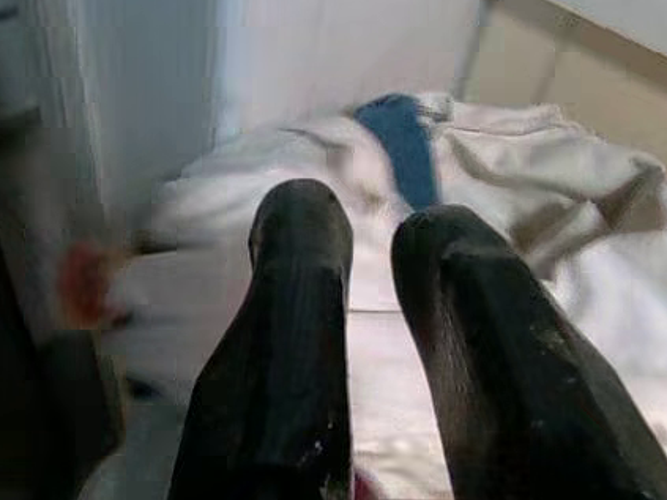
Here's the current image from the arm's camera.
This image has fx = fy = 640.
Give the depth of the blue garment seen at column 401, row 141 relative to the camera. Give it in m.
0.302 m.
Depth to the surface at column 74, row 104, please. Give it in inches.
Roughly 15.8 in from the viewpoint.
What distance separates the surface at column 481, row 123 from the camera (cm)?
I'd say 33.6 cm.
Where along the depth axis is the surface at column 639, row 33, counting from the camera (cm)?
The depth is 36.8 cm.
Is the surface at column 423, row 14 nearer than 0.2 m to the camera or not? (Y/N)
N
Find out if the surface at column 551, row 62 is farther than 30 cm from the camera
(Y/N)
Y
